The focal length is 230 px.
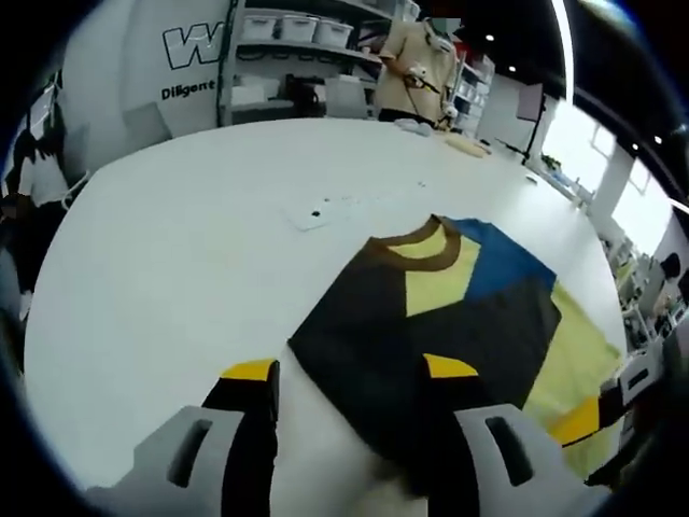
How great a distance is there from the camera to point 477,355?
15.0 centimetres

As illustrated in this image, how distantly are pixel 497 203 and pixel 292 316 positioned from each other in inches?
19.32

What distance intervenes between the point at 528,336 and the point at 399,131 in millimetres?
842

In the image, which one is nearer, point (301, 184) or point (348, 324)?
point (348, 324)

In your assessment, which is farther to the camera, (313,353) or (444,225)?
(444,225)

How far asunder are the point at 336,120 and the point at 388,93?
2.060 feet

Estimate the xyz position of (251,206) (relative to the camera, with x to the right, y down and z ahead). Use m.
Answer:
(-0.119, -0.064, 0.254)

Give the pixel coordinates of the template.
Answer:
[565, 361]

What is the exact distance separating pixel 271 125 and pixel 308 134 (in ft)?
0.54

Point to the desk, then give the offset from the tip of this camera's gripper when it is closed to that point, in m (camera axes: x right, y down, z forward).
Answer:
(194, 248), offset (-0.153, -0.061, 0.066)

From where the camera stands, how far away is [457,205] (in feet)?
1.17

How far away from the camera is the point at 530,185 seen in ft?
2.47

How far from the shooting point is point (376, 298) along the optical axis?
0.18m

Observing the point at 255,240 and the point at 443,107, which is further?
the point at 443,107

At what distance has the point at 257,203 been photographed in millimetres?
262

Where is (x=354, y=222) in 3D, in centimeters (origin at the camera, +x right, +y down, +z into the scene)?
(0.6, -4.2, 26.1)

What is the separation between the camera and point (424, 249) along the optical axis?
24.0cm

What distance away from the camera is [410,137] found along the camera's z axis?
746mm

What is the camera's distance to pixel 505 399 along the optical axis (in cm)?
12.1

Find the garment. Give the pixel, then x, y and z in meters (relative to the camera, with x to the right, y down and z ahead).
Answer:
(431, 323), at (0.065, 0.052, 0.169)
